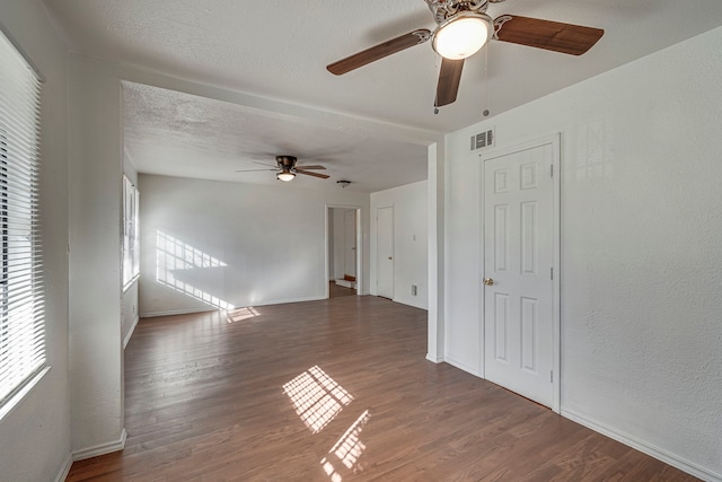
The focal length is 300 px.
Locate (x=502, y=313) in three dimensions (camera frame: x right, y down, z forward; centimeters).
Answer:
(128, 65, 274)

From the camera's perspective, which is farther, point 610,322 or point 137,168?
point 137,168

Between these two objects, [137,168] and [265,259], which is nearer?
[137,168]

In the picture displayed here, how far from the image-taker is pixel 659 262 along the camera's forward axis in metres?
1.85

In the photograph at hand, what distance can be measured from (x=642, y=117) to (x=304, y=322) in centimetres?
446

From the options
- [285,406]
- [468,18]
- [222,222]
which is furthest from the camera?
[222,222]

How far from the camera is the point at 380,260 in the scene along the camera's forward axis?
23.1 ft

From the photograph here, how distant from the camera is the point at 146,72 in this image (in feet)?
6.64

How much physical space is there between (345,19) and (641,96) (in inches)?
75.0

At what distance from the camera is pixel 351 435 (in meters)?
2.07

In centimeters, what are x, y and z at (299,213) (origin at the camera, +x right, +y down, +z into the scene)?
(-128, -57, 635)

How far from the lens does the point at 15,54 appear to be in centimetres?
129

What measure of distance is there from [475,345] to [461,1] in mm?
2748

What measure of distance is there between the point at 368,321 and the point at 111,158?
12.7 ft

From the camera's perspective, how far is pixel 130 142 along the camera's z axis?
341 centimetres

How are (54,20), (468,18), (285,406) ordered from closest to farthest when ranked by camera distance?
1. (468,18)
2. (54,20)
3. (285,406)

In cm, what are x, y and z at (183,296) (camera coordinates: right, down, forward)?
(-312, 97, 534)

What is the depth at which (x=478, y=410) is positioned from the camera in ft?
7.78

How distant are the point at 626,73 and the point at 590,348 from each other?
6.11ft

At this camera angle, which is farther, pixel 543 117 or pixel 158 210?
pixel 158 210

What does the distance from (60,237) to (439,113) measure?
282 cm

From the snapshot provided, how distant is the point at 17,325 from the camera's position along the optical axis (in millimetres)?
1314

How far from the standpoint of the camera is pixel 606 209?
209 centimetres
